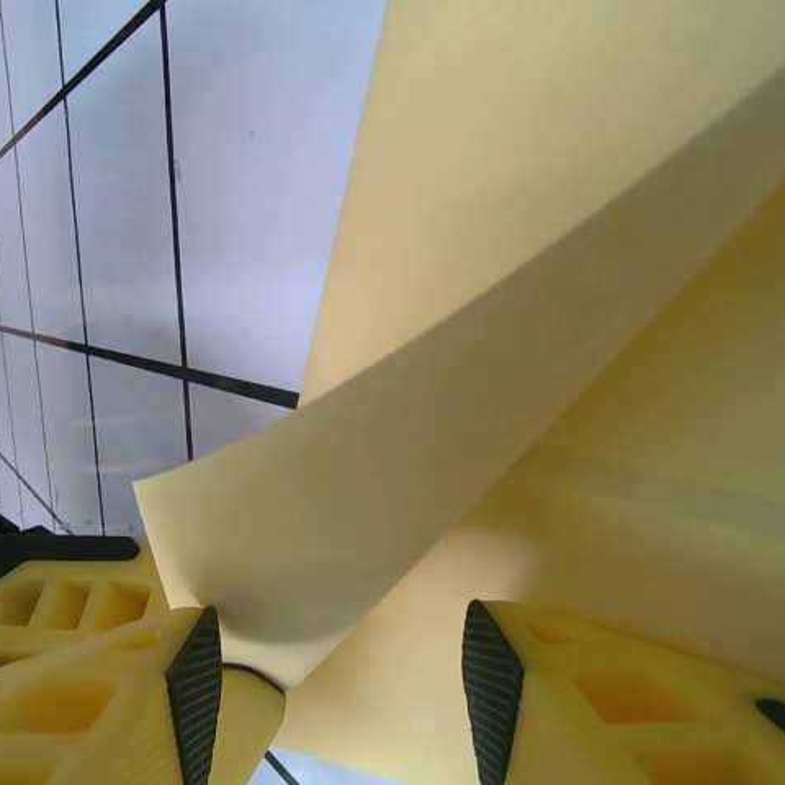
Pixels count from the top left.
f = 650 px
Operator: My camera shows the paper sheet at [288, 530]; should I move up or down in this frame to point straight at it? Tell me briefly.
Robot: Up, in the camera frame.
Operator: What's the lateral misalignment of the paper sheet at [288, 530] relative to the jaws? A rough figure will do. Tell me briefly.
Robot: For the paper sheet at [288, 530]: 8 millimetres left.
